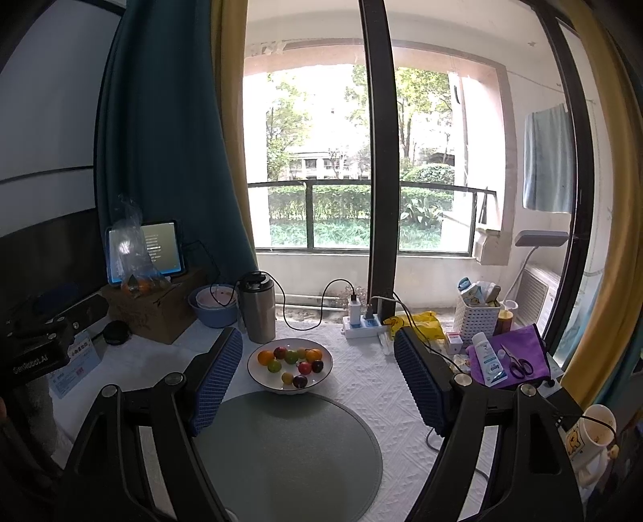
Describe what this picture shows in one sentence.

A two-armed gripper reaches over a white-covered table holding a plate of small colorful fruits, a metal tumbler, a white basket and other household items, in front of a large window overlooking greenery.

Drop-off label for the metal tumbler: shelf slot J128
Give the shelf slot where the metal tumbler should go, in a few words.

Slot J128

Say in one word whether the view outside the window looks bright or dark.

Bright

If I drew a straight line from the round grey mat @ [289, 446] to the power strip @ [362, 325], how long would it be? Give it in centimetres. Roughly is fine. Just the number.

37

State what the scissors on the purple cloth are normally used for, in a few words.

Cutting things

